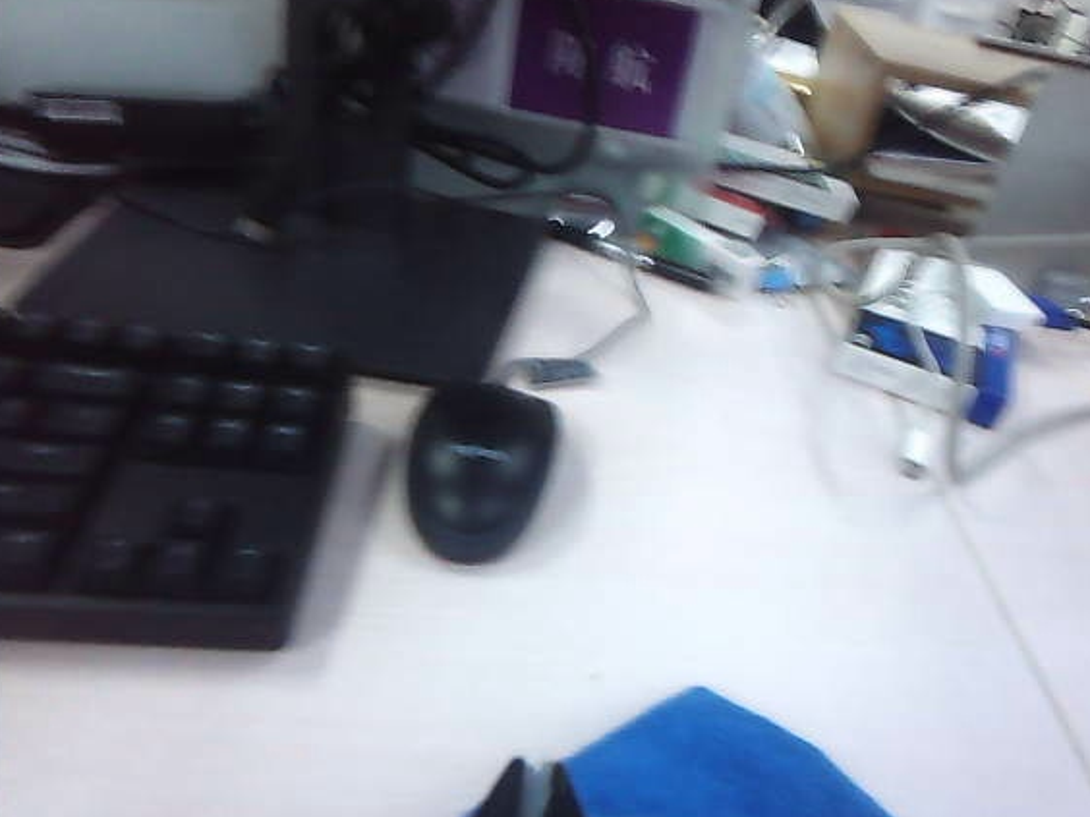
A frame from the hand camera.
> How wide does the hand have to open to take the black mouse at [480, 468]? A rough figure will do.
Approximately 5cm.
> what is distance of the black keyboard at [151, 497] to the camera
A rough figure will do.
Estimated at 30cm.
> I want to know how far the black mouse at [480, 468] is from the black keyboard at [151, 497]. A rough figure will do.
Best guess: 11cm.
> Which is the closer of the two, the black mouse at [480, 468] or the rag at [721, 806]?
The rag, it seems.
